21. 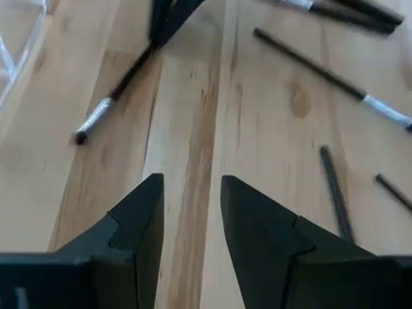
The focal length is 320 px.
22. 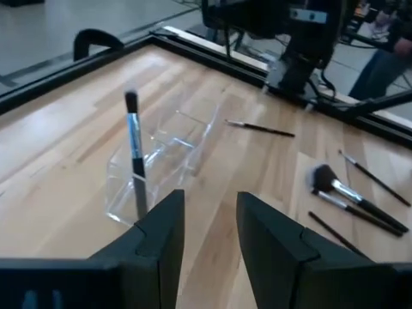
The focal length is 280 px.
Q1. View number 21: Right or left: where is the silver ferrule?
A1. right

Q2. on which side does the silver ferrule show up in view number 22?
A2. left

